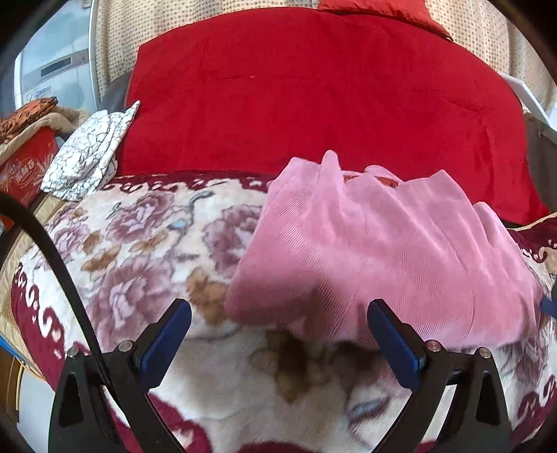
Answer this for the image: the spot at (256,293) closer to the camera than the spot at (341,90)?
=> Yep
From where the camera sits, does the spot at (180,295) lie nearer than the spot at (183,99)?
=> Yep
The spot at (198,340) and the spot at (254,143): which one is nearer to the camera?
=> spot at (198,340)
